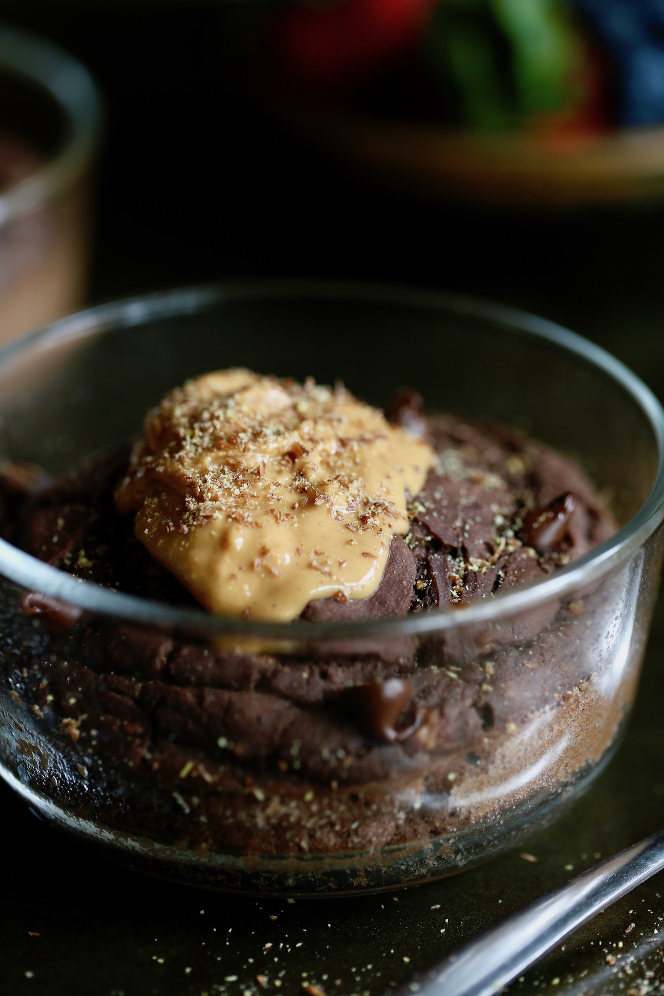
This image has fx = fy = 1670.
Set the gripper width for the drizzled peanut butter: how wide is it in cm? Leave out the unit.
5.0
